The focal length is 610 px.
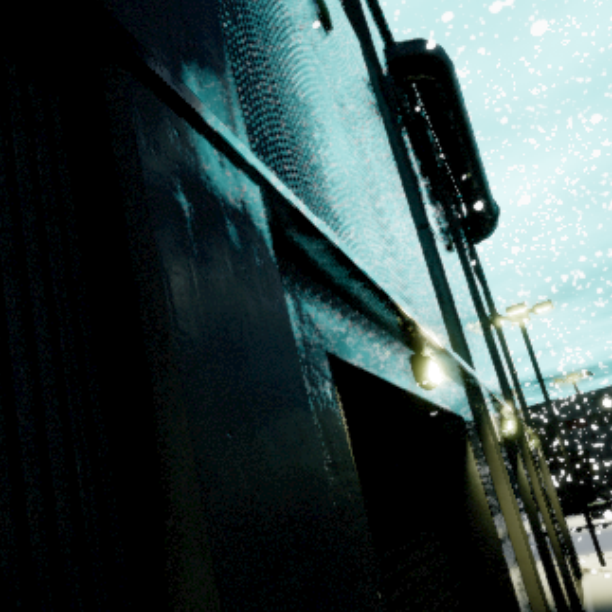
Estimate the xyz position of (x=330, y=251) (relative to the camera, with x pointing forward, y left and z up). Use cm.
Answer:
(339, -11, 28)

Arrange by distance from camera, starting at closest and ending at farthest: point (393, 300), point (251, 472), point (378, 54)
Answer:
point (251, 472)
point (393, 300)
point (378, 54)

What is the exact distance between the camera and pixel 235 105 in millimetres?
2678

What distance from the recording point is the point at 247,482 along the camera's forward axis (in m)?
1.62

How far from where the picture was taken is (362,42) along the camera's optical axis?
36.0ft

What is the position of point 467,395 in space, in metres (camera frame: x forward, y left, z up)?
(8.98, -2.21, -1.30)

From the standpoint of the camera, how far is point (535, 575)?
8125mm

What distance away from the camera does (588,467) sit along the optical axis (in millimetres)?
57264

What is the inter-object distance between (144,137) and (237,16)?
8.88ft

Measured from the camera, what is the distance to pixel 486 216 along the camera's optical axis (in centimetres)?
2530

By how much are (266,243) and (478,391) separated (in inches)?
281

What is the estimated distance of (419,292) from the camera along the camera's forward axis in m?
7.93

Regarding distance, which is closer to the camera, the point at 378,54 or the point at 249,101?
the point at 249,101

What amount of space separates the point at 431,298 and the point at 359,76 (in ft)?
11.1

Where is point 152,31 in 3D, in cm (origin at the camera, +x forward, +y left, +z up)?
(209, 53, 91)

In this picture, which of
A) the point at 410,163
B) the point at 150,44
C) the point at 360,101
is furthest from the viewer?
the point at 410,163

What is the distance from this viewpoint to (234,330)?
188cm

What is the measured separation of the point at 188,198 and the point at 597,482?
7281 centimetres

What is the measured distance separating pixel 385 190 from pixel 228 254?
20.6ft

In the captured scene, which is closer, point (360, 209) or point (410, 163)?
point (360, 209)

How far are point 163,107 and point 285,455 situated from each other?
1174 mm

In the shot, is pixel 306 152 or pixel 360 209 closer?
pixel 306 152

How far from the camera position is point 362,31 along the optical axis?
1103 centimetres
